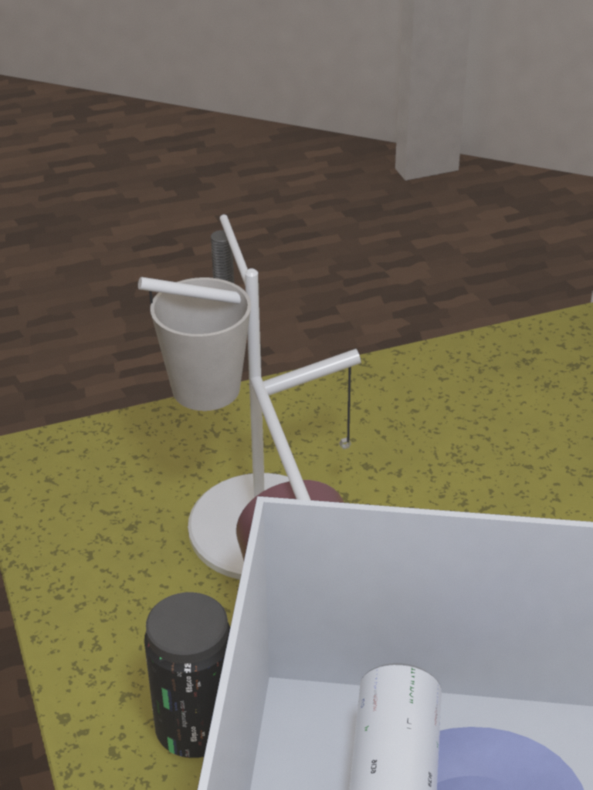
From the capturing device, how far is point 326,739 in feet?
3.678

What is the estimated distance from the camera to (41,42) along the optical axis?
4.024 m

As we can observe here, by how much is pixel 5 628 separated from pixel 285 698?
135.6cm

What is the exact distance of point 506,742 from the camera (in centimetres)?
106.1

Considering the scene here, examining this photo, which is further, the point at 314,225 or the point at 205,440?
the point at 314,225

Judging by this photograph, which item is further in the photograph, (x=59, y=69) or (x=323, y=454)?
(x=59, y=69)

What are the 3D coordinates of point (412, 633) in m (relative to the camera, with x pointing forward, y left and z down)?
(1.112, -0.098, 0.201)

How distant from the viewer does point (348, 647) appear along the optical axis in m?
1.134

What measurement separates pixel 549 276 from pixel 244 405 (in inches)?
76.32

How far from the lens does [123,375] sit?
2.967m

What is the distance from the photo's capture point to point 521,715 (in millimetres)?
1138

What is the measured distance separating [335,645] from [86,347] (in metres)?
2.010

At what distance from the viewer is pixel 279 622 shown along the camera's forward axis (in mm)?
1124

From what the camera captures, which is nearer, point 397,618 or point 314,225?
point 397,618

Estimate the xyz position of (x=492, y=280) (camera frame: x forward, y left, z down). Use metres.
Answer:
(3.248, -0.483, -0.283)

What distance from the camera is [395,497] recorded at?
135.5 cm

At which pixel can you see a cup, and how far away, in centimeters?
[202,356], 109.5 centimeters

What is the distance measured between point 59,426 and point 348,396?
14.72 inches
